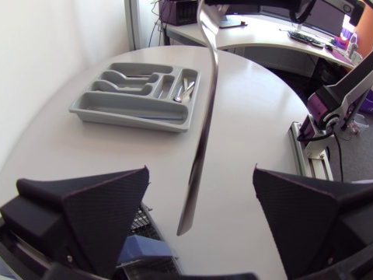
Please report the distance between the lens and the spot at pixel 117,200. approximately 7.3 cm
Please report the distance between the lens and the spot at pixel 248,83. approximately 58.3 cm
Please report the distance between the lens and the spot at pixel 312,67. approximately 179.4 cm
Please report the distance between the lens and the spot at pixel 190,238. approximately 28.1 cm
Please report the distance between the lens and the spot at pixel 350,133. approximately 131.1 cm
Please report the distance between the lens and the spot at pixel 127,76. approximately 62.0 cm
